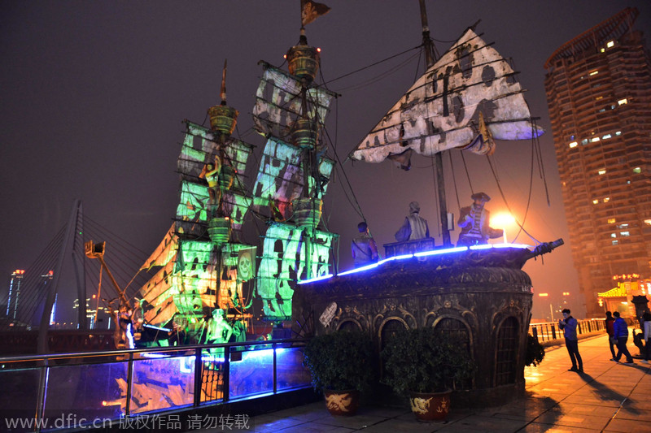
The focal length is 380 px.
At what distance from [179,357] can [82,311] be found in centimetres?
4409

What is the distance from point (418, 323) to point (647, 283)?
56965 mm

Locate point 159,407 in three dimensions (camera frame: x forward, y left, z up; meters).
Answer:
(7.05, 3.08, -3.55)

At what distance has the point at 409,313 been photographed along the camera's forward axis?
347 inches

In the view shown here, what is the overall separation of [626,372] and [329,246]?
32.2m

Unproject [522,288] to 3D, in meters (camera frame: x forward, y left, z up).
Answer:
(8.92, -4.64, -1.70)

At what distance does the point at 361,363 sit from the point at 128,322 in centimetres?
1277

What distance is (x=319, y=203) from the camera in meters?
26.0

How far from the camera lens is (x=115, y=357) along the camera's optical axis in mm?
7668

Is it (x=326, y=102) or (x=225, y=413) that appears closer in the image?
(x=225, y=413)

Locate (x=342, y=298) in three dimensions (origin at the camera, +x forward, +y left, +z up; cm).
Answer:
(1031, -48, -223)

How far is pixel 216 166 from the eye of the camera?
125 ft

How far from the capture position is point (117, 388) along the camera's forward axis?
263 inches

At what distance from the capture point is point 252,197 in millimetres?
38188

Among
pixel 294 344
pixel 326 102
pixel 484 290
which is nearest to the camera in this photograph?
pixel 484 290

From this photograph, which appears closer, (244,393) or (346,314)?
(244,393)

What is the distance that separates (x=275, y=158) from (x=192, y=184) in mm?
14789

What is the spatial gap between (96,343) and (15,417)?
5055 centimetres

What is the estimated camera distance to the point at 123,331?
1762 cm

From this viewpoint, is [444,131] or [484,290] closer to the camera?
[484,290]

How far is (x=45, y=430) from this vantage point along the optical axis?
563 centimetres

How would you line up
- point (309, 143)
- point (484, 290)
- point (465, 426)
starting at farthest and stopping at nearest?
point (309, 143) → point (484, 290) → point (465, 426)

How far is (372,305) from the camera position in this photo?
9.62 metres
